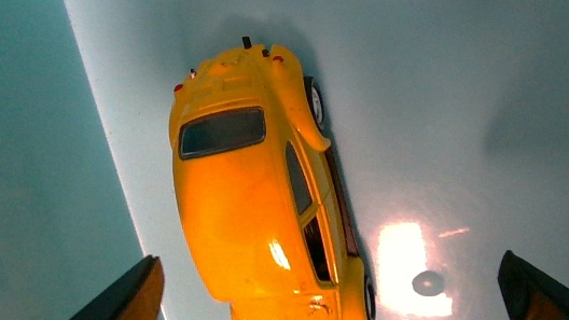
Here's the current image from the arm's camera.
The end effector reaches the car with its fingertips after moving 14 mm left, 6 mm up and 9 mm forward.
